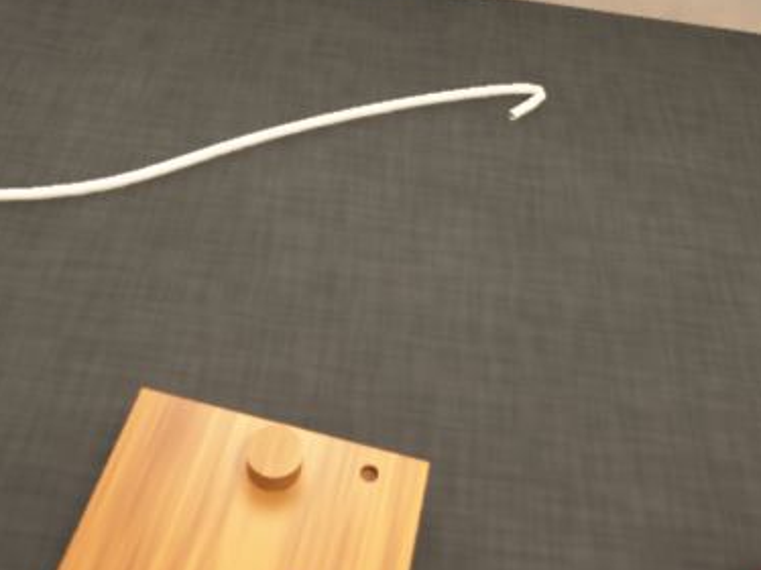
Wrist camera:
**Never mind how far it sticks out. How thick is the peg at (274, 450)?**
2.1 cm

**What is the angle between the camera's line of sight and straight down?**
39 degrees

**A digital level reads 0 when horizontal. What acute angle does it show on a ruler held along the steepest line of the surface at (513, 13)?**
0 degrees

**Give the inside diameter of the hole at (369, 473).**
0.7 cm

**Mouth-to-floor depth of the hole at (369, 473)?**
0.5 cm

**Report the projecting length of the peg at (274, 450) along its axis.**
1.3 cm

